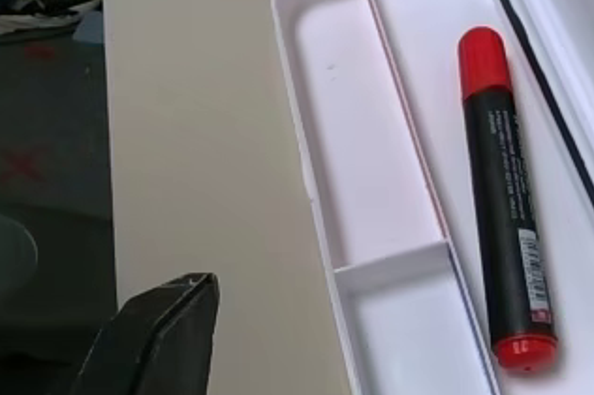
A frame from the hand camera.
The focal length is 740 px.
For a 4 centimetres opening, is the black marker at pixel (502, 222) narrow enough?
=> Yes
